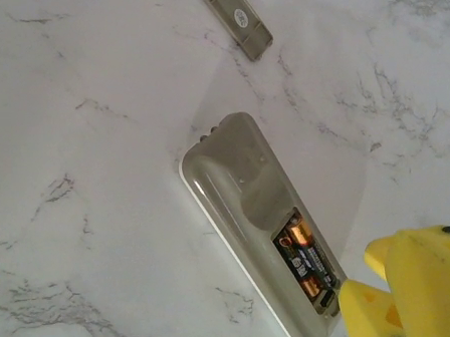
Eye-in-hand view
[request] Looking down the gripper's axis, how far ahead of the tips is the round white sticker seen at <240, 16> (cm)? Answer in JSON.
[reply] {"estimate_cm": 15.8}
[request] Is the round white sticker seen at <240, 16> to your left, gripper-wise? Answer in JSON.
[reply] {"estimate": false}
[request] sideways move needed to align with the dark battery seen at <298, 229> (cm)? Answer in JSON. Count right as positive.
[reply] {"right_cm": 5.5}
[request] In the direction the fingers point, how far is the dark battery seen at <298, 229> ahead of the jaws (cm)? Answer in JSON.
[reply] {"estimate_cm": 8.2}
